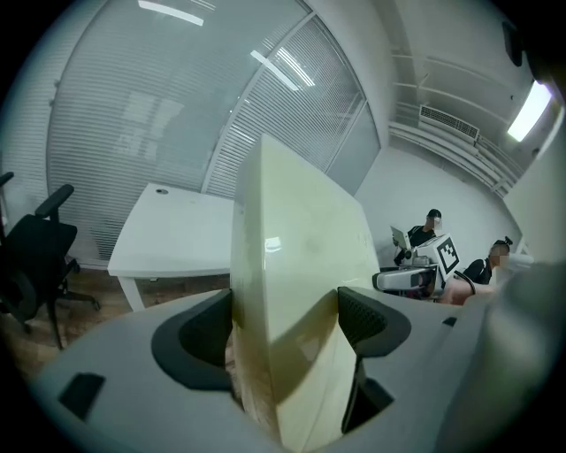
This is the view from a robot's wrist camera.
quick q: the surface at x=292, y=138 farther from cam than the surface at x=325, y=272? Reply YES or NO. YES.
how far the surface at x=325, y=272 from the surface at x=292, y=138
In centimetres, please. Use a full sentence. The surface at x=325, y=272 and the surface at x=292, y=138 sit about 106 centimetres from each other.
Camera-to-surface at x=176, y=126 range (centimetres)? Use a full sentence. The distance between the lens and the surface at x=176, y=126 is 47 centimetres.
